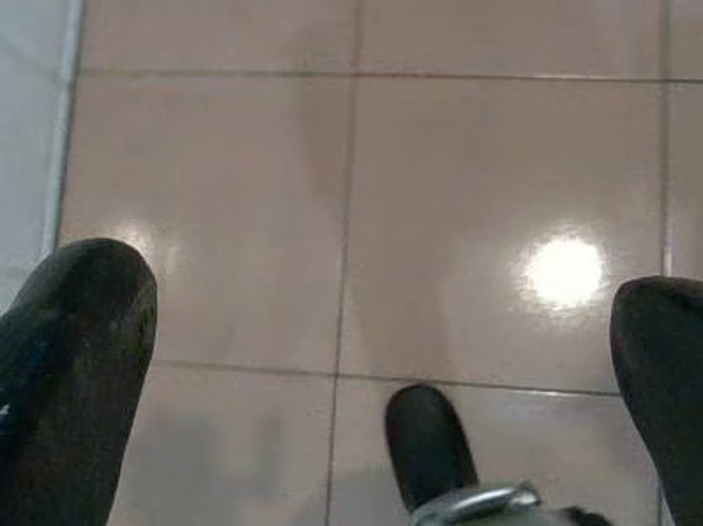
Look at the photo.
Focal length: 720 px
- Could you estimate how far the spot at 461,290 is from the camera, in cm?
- About 65.7 cm.
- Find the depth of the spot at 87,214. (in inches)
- About 27.3 in.
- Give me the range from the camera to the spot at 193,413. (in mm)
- About 675 mm.
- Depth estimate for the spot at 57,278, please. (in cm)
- About 8.4 cm.
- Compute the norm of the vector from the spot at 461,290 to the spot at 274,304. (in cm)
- About 17.3 cm.
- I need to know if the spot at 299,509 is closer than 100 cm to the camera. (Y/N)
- Y.
